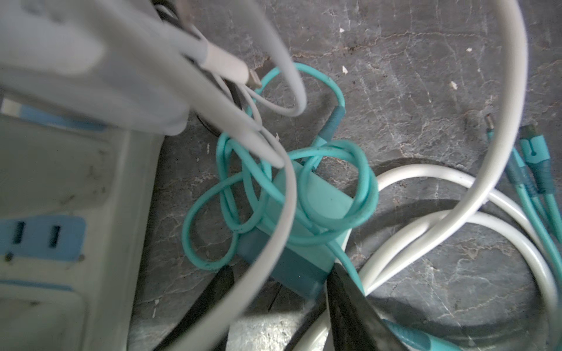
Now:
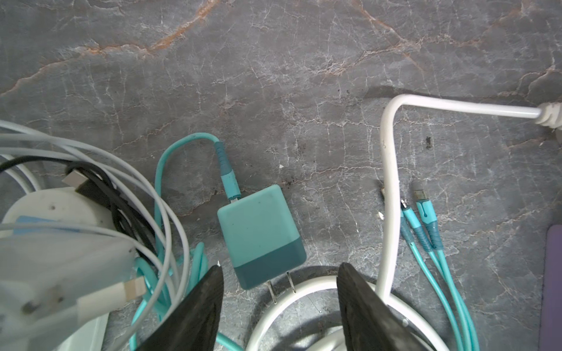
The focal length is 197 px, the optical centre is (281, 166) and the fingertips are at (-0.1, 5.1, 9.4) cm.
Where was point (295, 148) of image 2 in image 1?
[356, 10]
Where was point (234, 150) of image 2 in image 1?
[287, 11]
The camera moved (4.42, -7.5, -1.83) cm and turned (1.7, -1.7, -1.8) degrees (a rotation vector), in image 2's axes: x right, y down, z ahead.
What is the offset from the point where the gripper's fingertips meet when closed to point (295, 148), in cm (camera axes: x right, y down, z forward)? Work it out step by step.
In image 1: (356, 10)
Lens distortion: small
Corrected for the turn = (356, 10) rotated by (-1.7, 1.7, 1.8) degrees = (366, 20)
Shift in y = 20 - 148 = -128 px
Pixels from centre = 20 - 166 = -146 px
Depth = (focal length * move down - pixels from centre * move ahead) / shift = (197 * (-7.5) - (-146) * (-1.83)) / (-128) = (-1477.5 - 267.18) / (-128) = -1744.68 / (-128) = 13.6 cm
Right of the camera = (x - centre x) * depth / focal length = (295 - 281) * 13.6 / 197 = 1.0 cm
Down from the camera = (y - centre y) * depth / focal length = (148 - 166) * 13.6 / 197 = -1.2 cm
Offset = (right, down, depth) - fingertips = (1.0, -1.2, 13.6) - (-0.1, 5.1, 9.4) = (1.1, -6.3, 4.2) cm
If I closed now, would that point be between the fingertips? no
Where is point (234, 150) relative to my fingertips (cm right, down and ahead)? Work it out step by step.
In image 1: (287, 11)
Lens distortion: small
Corrected for the turn = (287, 11) rotated by (-1.7, 1.7, 1.8) degrees = (297, 20)
Shift in y = 20 - 150 = -130 px
Pixels from centre = 20 - 166 = -146 px
Depth = (focal length * move down - pixels from centre * move ahead) / shift = (197 * (-7.5) - (-146) * (-1.83)) / (-130) = (-1477.5 - 267.18) / (-130) = -1744.68 / (-130) = 13.4 cm
Right of the camera = (x - centre x) * depth / focal length = (234 - 281) * 13.4 / 197 = -3.2 cm
Down from the camera = (y - centre y) * depth / focal length = (150 - 166) * 13.4 / 197 = -1.1 cm
Offset = (right, down, depth) - fingertips = (-3.2, -1.1, 13.4) - (-0.1, 5.1, 9.4) = (-3.1, -6.2, 4.0) cm
If I closed now, would that point be between the fingertips? no
